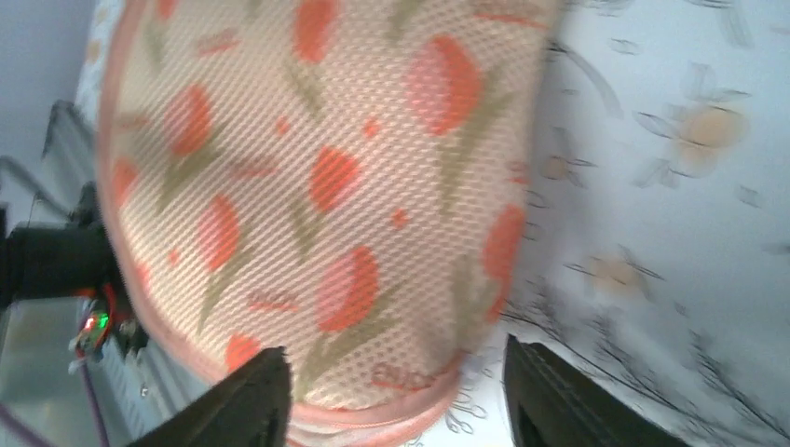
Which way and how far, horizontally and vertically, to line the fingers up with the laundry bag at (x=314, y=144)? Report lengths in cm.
Left: 3.2 centimetres and up: 3.9 centimetres.
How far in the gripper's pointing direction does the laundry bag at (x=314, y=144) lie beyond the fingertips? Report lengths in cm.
6.2 centimetres.
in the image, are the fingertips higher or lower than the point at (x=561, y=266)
Lower.
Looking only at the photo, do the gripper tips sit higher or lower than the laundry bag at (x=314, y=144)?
Lower.
